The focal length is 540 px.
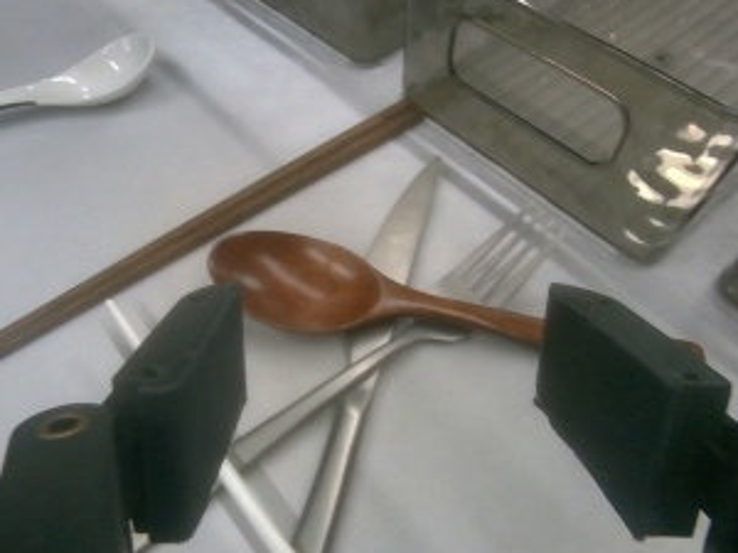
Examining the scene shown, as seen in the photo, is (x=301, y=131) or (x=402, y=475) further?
(x=301, y=131)

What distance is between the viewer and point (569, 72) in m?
0.197

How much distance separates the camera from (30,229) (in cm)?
23.3

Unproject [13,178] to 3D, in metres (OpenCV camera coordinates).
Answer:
(-0.173, -0.048, 0.251)

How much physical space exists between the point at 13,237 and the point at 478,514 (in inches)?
8.80

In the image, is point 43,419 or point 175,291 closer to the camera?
point 43,419

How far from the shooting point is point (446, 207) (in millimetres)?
242

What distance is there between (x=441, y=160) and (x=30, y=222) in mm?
192

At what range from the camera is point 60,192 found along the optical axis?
24.6 centimetres

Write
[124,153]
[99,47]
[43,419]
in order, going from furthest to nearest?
[99,47] → [124,153] → [43,419]

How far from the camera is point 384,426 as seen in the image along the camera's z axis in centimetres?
18.6

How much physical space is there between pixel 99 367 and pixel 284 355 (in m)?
0.070

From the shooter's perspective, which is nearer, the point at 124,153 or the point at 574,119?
the point at 574,119

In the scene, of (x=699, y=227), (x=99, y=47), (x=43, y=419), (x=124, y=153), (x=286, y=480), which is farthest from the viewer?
(x=99, y=47)

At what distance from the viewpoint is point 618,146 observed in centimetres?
19.7

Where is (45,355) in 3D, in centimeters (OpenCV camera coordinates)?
(-12.5, 3.0, 20.0)

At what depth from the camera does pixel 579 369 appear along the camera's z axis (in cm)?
9.0

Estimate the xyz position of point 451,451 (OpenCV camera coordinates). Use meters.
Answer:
(0.028, 0.059, 0.181)

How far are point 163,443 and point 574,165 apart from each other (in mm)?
199

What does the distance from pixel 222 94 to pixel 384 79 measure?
8.8 cm

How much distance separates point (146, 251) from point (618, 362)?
0.198 metres

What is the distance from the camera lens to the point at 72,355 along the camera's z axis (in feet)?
0.655

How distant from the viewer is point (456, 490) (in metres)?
0.174
